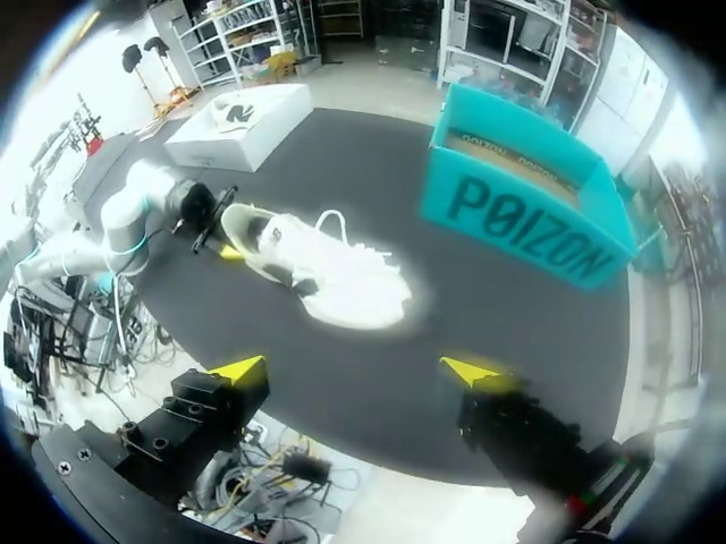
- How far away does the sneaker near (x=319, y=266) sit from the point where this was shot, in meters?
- It's 0.289 meters away.
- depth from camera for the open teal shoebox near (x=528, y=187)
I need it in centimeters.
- The camera is 23.4 centimeters from the open teal shoebox near (x=528, y=187).
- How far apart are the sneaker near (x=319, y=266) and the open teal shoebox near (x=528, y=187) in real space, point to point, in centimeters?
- Roughly 29.0 centimeters in a straight line.
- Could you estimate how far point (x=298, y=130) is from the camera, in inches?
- 21.3 inches.
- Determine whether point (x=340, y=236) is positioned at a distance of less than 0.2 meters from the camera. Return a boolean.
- false
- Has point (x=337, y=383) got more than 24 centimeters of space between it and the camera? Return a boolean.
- true
